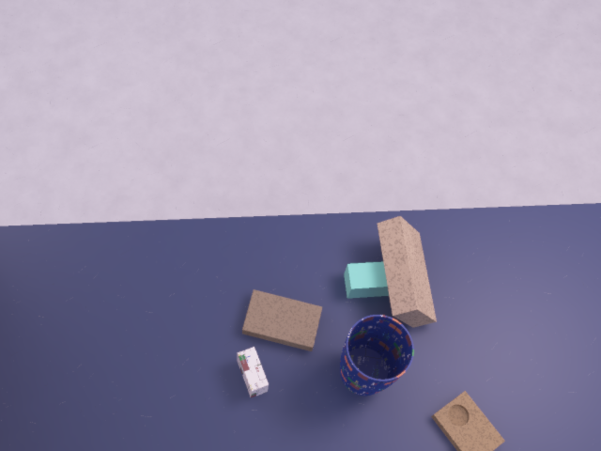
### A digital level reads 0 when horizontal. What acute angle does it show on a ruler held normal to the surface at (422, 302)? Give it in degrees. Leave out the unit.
34

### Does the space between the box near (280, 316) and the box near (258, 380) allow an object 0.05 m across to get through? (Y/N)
N

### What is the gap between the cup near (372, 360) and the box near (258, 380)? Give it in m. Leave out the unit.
0.10

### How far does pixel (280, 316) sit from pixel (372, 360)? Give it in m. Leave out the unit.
0.15

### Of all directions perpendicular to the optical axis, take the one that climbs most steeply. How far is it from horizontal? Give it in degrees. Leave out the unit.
26

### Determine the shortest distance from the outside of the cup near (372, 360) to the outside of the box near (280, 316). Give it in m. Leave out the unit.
0.04

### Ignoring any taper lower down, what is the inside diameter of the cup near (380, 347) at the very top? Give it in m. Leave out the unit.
0.09

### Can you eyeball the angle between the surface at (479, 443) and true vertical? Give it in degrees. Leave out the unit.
90

